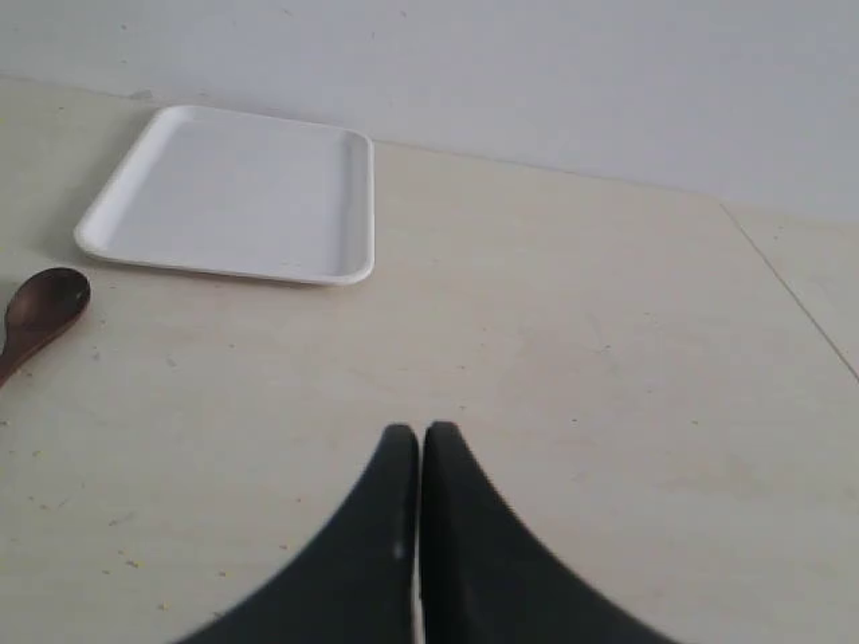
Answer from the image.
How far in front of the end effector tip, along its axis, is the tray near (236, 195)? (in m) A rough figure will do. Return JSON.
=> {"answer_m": 0.42}
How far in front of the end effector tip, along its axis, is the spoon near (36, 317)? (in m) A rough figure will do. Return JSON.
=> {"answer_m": 0.24}
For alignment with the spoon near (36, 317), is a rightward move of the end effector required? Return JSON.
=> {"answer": false}
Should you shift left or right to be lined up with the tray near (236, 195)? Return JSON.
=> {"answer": "left"}
